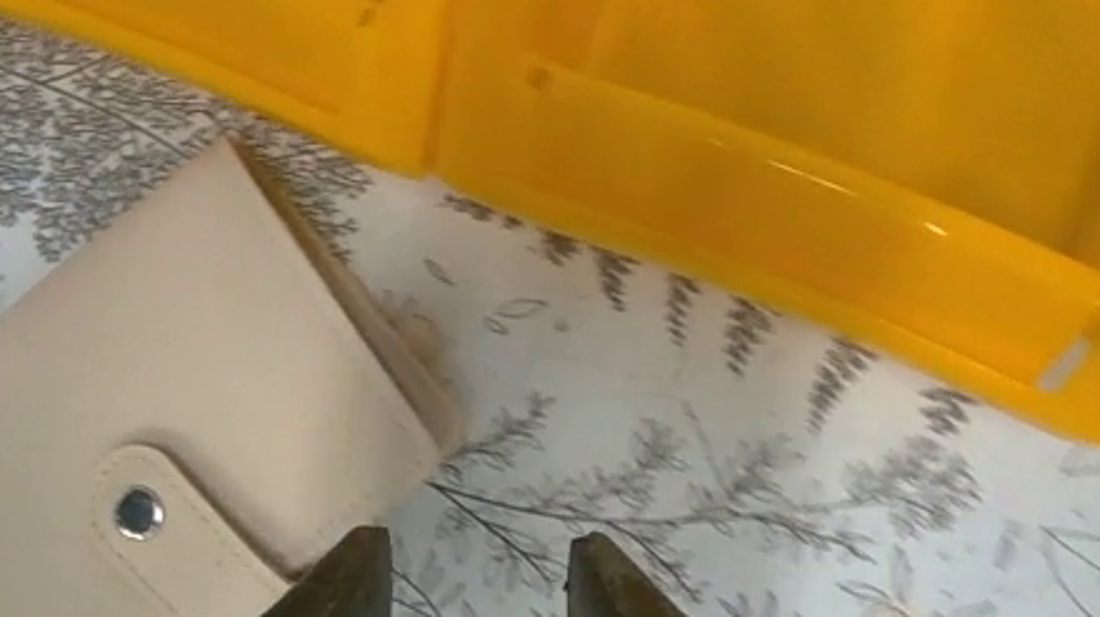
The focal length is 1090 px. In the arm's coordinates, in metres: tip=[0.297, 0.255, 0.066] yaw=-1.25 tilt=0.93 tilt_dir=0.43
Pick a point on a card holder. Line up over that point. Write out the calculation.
Card holder: pixel (188, 418)
Going straight down, the gripper lands at: (525, 535)
Gap right in the picture ~ -0.061 m
Gap up in the picture ~ 0.022 m
Picture right, in the arm's axes = (cos(yaw), sin(yaw)) = (cos(-1.25), sin(-1.25)) = (0.315, -0.949)
Picture up, in the arm's axes = (-sin(yaw), cos(yaw)) = (0.949, 0.315)
Move = gap right * picture right + gap up * picture up = -0.061 * (0.315, -0.949) + 0.022 * (0.949, 0.315) = (0.002, 0.065) m
Goal = tip + move = (0.297, 0.255) + (0.002, 0.065) = (0.299, 0.320) m
Length of the move = sqrt(0.002**2 + 0.065**2) = 0.065 m
Lined up already (within 0.02 m)? 0.065 >= 0.02, so no
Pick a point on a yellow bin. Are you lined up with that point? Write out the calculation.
Yellow bin: pixel (983, 76)
Going straight down, the gripper lands at: (525, 535)
Gap right in the picture ~ 0.086 m
Gap up in the picture ~ 0.084 m
Picture right, in the arm's axes = (cos(yaw), sin(yaw)) = (cos(-1.25), sin(-1.25)) = (0.315, -0.949)
Picture up, in the arm's axes = (-sin(yaw), cos(yaw)) = (0.949, 0.315)
Move = gap right * picture right + gap up * picture up = 0.086 * (0.315, -0.949) + 0.084 * (0.949, 0.315) = (0.107, -0.055) m
Goal = tip + move = (0.297, 0.255) + (0.107, -0.055) = (0.404, 0.200) m
Length of the move = sqrt(0.107**2 + (-0.055)**2) = 0.120 m
Lined up (within 0.02 m)? 0.120 >= 0.02, so no
